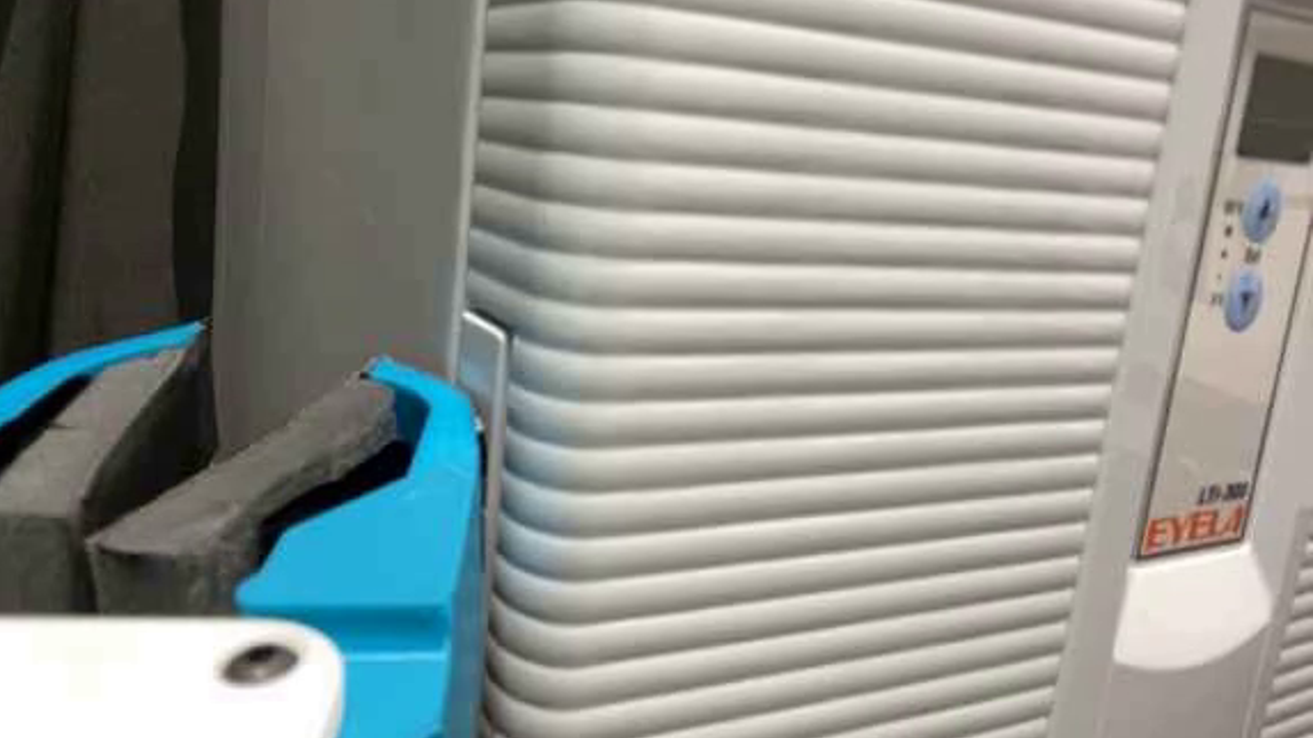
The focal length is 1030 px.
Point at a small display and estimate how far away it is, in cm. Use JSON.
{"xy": [1279, 97], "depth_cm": 20.8}
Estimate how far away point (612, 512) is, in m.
0.155
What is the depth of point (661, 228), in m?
0.148
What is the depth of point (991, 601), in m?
0.194
